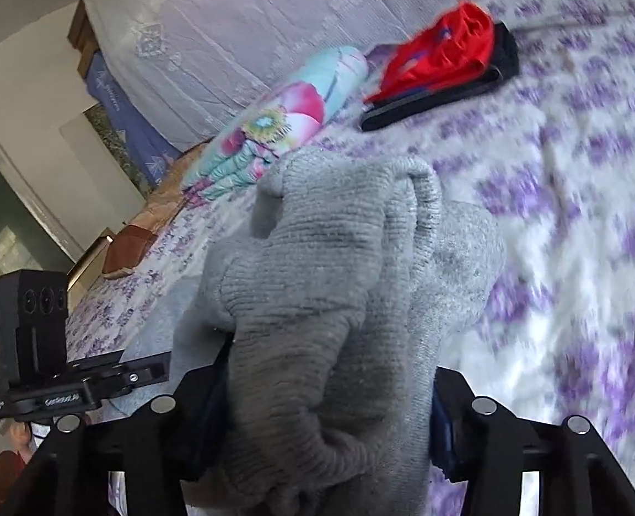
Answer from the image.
distance camera point x=324, y=181
A rough figure will do.
About 0.10 meters.
Where in the image do you see the red garment, and how far from the camera (in m)?
x=439, y=43, 0.40 meters
Camera distance of point x=372, y=366? A rough figure will do.
About 0.08 meters.
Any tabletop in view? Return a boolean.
False
